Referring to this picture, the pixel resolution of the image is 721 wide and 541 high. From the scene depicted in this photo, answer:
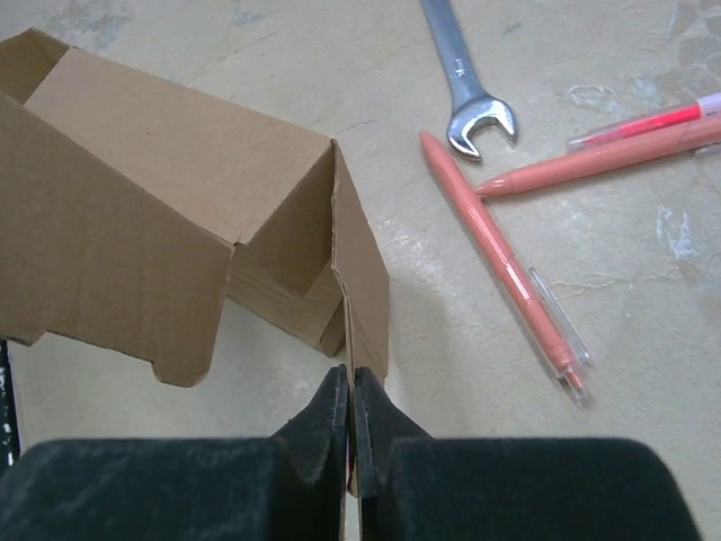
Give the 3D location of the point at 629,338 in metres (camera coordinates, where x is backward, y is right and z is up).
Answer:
(-0.193, 0.107, -0.027)

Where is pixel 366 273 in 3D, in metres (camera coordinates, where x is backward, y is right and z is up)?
(-0.191, 0.002, -0.001)

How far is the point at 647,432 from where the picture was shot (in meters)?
0.181

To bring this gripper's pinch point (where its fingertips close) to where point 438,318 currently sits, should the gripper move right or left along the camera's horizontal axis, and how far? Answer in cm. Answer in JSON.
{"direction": "right", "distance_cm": 3.8}

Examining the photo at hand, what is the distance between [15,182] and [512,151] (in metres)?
0.207

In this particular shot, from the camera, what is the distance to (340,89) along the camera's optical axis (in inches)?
11.47

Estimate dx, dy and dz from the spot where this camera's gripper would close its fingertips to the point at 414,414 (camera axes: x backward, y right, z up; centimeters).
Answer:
(-6.6, 2.6, -3.5)

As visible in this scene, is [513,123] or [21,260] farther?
[513,123]

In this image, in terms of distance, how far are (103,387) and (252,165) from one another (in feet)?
0.634

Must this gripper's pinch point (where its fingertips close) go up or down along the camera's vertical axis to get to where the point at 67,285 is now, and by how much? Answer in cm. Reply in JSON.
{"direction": "up", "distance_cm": 2.5}

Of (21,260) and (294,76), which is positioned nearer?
(21,260)

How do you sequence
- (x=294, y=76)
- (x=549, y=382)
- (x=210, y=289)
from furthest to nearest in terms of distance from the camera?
(x=294, y=76)
(x=549, y=382)
(x=210, y=289)

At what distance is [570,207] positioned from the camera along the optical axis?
21.9 centimetres

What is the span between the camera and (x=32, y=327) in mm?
93

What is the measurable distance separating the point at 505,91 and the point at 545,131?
0.032 meters

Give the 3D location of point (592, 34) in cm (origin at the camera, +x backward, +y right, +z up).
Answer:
(-24.4, 11.6, 11.8)

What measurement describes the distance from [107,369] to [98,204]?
213mm

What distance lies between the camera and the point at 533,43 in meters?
0.255

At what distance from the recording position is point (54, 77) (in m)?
0.197

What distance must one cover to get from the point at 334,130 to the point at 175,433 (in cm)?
18.7

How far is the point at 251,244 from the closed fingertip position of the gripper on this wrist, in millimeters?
48

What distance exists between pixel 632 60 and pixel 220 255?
0.215 m

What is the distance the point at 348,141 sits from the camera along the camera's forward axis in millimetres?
276

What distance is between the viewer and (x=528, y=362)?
20.4 centimetres

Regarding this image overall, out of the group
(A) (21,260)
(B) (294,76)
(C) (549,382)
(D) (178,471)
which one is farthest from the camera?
(B) (294,76)

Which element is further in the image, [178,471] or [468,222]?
[468,222]

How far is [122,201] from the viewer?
0.111 metres
